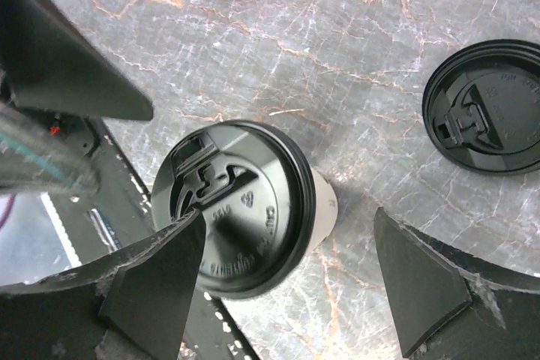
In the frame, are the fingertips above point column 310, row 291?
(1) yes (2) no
1
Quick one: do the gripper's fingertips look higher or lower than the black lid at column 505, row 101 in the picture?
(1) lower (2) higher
1
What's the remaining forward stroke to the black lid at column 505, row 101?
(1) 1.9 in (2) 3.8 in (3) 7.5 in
2
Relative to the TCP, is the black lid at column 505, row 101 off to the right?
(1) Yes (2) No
1
